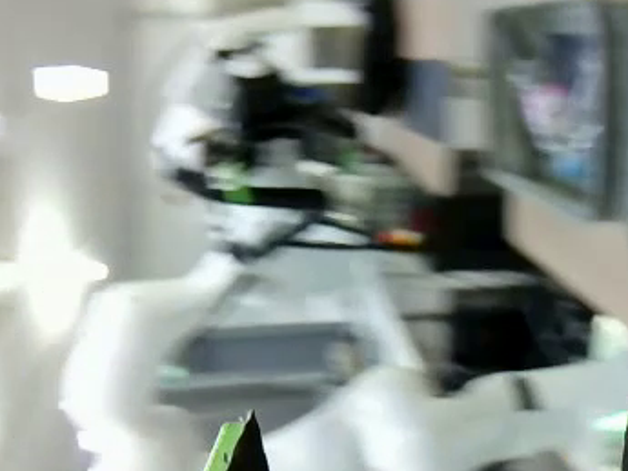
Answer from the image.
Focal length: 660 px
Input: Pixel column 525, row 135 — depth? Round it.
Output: roughly 82 cm
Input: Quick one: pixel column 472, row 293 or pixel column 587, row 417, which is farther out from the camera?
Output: pixel column 472, row 293
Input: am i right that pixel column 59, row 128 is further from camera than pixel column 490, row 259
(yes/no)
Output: yes
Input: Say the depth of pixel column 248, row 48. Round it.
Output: roughly 63 cm
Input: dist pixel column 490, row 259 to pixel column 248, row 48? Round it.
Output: roughly 146 cm
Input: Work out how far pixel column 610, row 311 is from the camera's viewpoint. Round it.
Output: roughly 68 cm
